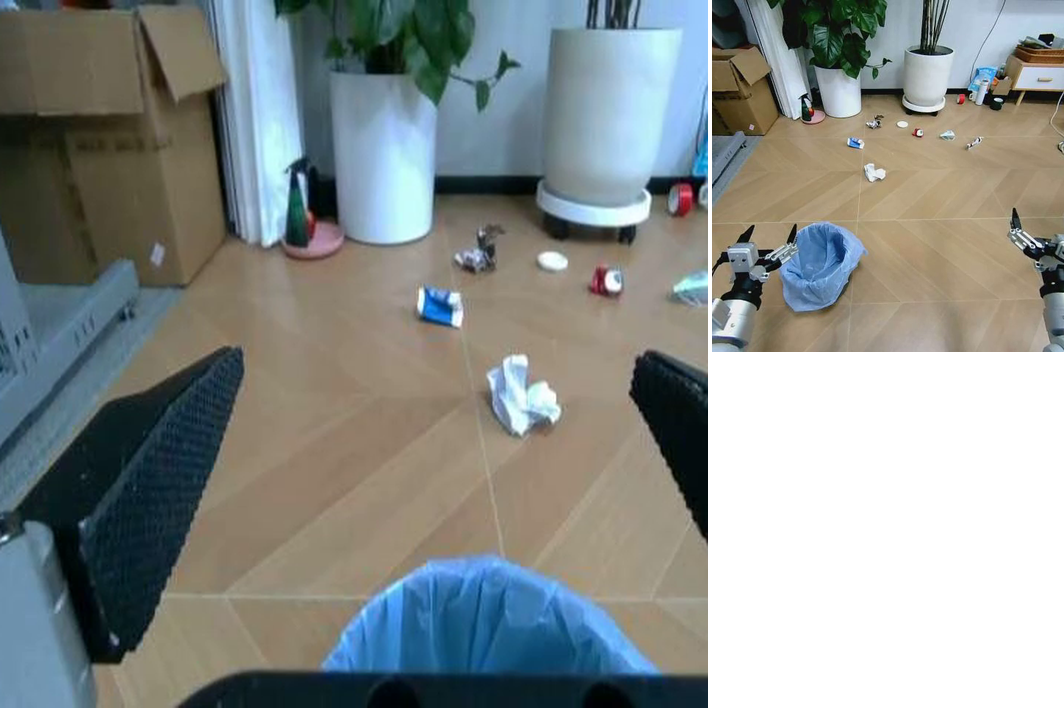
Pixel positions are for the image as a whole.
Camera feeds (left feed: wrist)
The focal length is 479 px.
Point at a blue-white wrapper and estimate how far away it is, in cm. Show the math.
Position in the image: (440, 305)
Edge pixels: (417, 302), (462, 311)
Span in the image = sqrt((462 - 417)^2 + (311 - 302)^2) = 46 px
Actual span ≈ 11.6 cm
Distance from the camera = focal length * actual span / span in the image = 479 * 11.6 / 46 = 120.8 cm
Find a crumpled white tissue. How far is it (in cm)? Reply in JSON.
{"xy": [521, 396], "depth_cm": 92.4}
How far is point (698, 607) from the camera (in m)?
0.652
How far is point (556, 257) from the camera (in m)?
1.502
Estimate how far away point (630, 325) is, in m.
1.223
